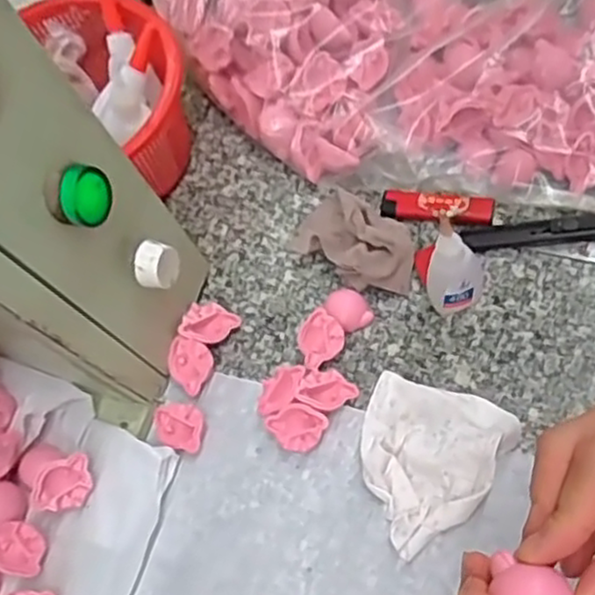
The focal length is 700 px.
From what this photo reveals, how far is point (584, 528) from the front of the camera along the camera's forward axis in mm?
198

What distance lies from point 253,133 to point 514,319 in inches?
9.04

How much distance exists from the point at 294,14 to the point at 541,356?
10.89 inches

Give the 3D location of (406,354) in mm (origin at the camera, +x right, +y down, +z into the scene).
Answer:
(70, 37, 448)

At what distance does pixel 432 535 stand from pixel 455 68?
33.0 cm

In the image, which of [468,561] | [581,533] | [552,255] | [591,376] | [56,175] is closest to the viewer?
[581,533]

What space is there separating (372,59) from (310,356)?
21.1 centimetres

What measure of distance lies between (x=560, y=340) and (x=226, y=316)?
0.217m

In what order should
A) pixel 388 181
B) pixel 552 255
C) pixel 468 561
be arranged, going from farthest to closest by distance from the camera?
pixel 388 181 → pixel 552 255 → pixel 468 561

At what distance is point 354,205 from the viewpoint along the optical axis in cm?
47.8

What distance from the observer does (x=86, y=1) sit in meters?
0.562

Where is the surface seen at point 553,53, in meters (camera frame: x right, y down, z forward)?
(0.172, -0.161, 0.486)

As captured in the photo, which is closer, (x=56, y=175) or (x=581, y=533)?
(x=581, y=533)

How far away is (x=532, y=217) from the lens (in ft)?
1.533

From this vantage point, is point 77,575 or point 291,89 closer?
point 77,575

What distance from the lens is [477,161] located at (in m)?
0.481

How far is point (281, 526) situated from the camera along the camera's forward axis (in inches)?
16.38

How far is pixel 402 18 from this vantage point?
53.2 cm

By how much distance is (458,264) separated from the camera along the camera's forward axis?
0.409m

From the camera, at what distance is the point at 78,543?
1.414 ft

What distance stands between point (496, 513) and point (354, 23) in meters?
0.341

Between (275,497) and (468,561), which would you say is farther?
(275,497)

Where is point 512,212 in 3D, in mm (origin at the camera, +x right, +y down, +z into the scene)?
(145, -57, 474)
